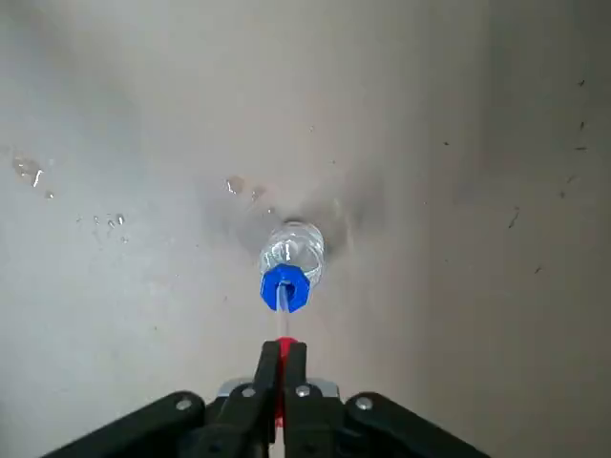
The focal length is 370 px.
The camera sees the blue collar seen at (284, 285) at a depth of 26.2 cm.
The scene depth at the red-topped dropper seen at (284, 353) is 13.8 cm.
The lateral move that lines the hand up with the blue collar seen at (284, 285) is 0.8 cm left.
The up/down offset of the blue collar seen at (284, 285) from the tool axis, in the gripper's frame, is 0.3 cm up.
